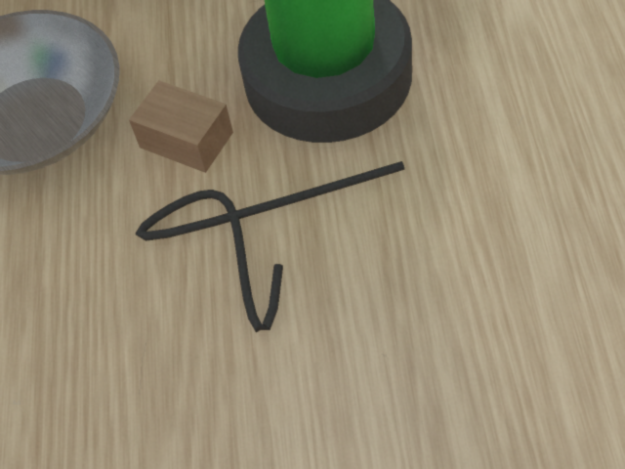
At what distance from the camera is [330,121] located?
0.54 metres

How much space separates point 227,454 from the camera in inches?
18.28

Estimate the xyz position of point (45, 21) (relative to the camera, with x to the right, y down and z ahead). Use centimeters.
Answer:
(-15.9, -12.7, 59.2)

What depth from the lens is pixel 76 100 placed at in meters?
0.59

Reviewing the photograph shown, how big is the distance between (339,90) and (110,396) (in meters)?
0.20

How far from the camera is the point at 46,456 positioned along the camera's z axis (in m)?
0.47

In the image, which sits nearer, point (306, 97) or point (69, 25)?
point (306, 97)

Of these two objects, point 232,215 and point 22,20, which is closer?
point 232,215

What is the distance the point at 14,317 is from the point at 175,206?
0.10 m

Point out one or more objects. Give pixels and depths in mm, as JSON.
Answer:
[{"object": "block", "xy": [182, 126], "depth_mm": 542}]

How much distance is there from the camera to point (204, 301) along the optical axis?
0.51 meters

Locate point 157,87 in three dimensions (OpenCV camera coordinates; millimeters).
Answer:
(-87, -83, 559)

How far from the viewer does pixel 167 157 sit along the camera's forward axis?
563mm

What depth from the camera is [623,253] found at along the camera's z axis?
50.3 cm

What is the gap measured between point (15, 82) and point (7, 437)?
0.23m

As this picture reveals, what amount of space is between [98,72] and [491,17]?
0.779 feet

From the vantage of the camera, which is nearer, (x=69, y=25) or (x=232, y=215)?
(x=232, y=215)

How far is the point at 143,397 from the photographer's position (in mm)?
484
